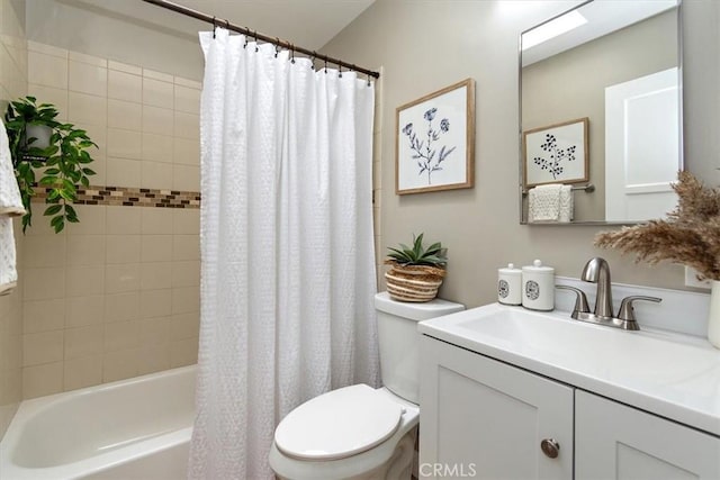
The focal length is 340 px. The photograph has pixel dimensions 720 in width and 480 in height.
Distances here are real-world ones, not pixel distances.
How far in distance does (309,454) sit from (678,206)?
1.21 m

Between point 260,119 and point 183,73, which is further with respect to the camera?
point 183,73

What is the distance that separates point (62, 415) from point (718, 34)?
9.24 feet

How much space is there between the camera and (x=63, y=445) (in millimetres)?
1609

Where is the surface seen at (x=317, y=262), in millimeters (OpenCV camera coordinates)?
(-194, 103, 1571)

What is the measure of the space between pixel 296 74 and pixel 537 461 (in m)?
1.60

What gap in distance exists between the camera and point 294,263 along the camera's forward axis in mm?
1496

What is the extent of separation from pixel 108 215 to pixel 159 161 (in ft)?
1.31

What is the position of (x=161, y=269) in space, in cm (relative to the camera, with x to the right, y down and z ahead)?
(-116, 17, 199)

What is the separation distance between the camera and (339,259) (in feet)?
5.52

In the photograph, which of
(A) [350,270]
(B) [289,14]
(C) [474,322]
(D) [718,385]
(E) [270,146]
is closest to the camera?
(D) [718,385]

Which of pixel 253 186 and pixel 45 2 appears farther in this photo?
pixel 45 2

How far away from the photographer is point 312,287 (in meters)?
1.57

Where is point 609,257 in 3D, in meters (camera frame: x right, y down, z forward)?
(0.75, 0.05, 1.03)

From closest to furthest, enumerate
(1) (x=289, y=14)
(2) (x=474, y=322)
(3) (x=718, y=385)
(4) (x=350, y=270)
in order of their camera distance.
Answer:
(3) (x=718, y=385) → (2) (x=474, y=322) → (4) (x=350, y=270) → (1) (x=289, y=14)

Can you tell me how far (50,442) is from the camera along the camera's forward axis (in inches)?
61.2

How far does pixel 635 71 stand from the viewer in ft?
3.26

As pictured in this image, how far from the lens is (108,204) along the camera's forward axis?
72.1 inches

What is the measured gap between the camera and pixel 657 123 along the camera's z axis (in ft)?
3.11

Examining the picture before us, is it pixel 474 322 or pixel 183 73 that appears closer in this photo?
pixel 474 322

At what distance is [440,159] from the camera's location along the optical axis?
152 cm

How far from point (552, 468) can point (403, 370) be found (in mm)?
725

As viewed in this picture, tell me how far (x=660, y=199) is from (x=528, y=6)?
2.68ft
